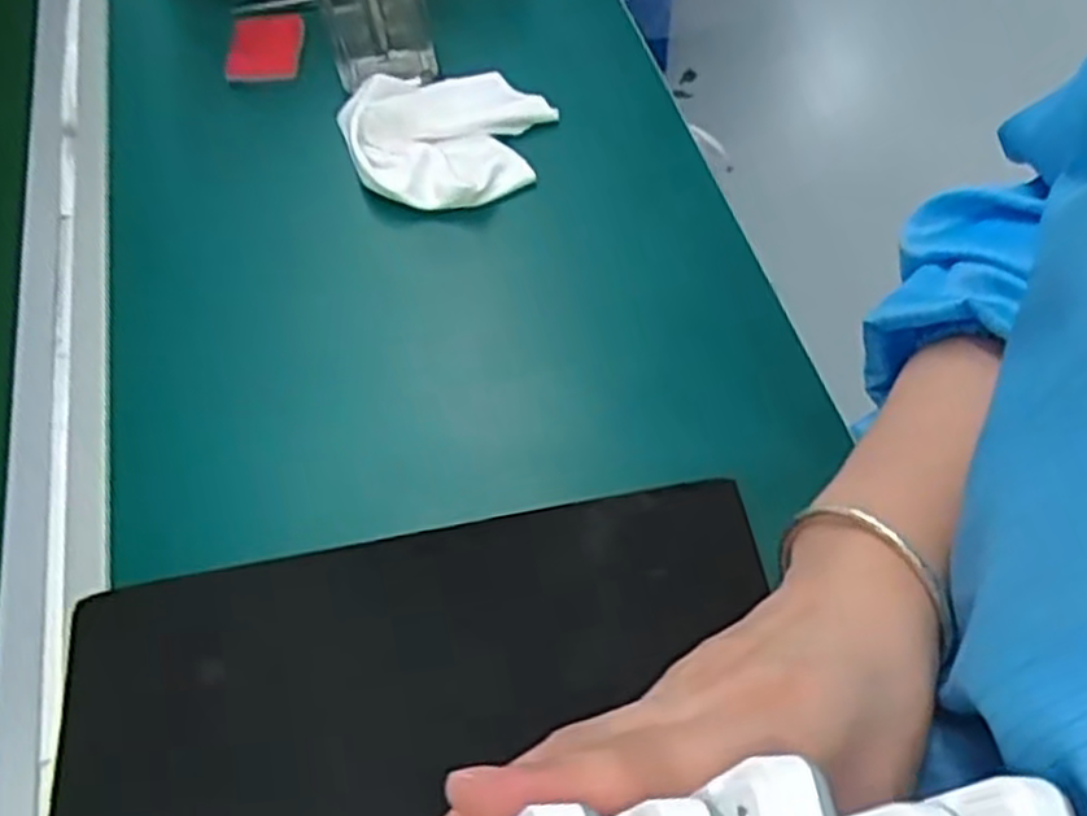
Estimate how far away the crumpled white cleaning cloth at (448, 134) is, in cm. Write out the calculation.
Opposite edges: (337, 124), (558, 118)
True size ~ 11.4 cm
Size in pixels = sqrt((558 - 337)**2 + (124 - 118)**2) = 221 px
Focal length ~ 1000 px
Distance = focal length * true size / size in pixels = 1000 * 11.4 / 221 = 51.6 cm
